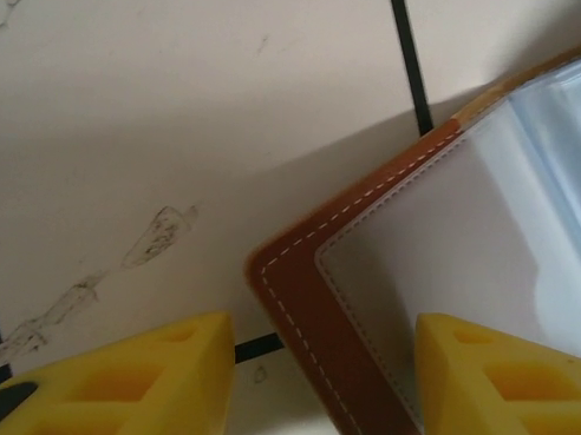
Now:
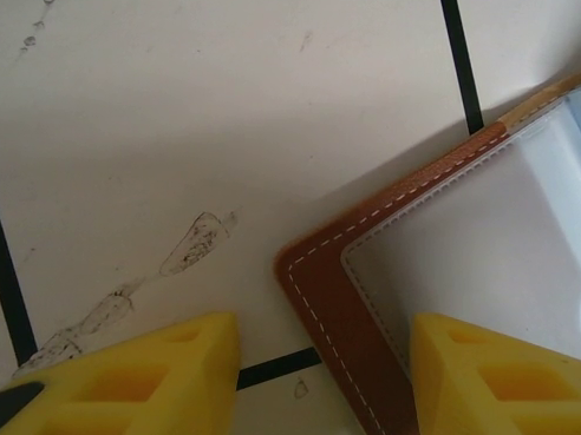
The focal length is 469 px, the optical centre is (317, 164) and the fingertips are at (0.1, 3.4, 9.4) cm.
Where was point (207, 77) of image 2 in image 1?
[168, 76]
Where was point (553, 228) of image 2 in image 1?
[508, 219]
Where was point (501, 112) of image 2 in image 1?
[452, 109]
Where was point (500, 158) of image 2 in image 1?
[456, 153]
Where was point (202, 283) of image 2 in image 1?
[164, 275]
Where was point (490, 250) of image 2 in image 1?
[452, 243]
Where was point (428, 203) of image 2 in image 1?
[394, 199]
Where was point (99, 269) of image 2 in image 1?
[63, 262]
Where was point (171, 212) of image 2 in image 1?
[133, 206]
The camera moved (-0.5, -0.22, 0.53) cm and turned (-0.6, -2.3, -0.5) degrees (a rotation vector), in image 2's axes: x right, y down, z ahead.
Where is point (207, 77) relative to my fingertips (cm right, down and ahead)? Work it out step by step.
In image 1: (168, 76)
Lens distortion: small
Without the rotation = (168, 76) rotated by (0.6, 2.3, 0.5) degrees = (189, 71)
Disparity in x = 189 - 207 = -18 px
Pixels from centre = 189 - 317 = -128 px
Depth = (focal length * move right - pixels from centre * move ahead) / disparity = (469 * (-0.5) - (-128) * 0.53) / (-18) = (-234.5 - (-67.84)) / (-18) = -166.66 / (-18) = 9.3 cm
Right of the camera = (x - centre x) * depth / focal length = (207 - 317) * 9.3 / 469 = -2.2 cm
Down from the camera = (y - centre y) * depth / focal length = (77 - 164) * 9.3 / 469 = -1.7 cm
From the fingertips = (right, down, depth) - fingertips = (-2.2, -1.7, 9.3) - (0.1, 3.4, 9.4) = (-2.3, -5.1, -0.1) cm
Between the fingers? no
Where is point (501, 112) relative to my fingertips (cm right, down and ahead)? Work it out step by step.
In image 1: (452, 109)
Lens distortion: small
Without the rotation = (452, 109) rotated by (0.6, 2.3, 0.5) degrees = (473, 105)
Disparity in x = 473 - 501 = -28 px
Pixels from centre = 473 - 317 = 156 px
Depth = (focal length * move right - pixels from centre * move ahead) / disparity = (469 * (-0.5) - 156 * 0.53) / (-28) = (-234.5 - 82.68) / (-28) = -317.18 / (-28) = 11.3 cm
Right of the camera = (x - centre x) * depth / focal length = (501 - 317) * 11.3 / 469 = 4.4 cm
Down from the camera = (y - centre y) * depth / focal length = (112 - 164) * 11.3 / 469 = -1.3 cm
From the fingertips = (right, down, depth) - fingertips = (4.4, -1.3, 11.3) - (0.1, 3.4, 9.4) = (4.3, -4.7, 1.9) cm
Between the fingers? no
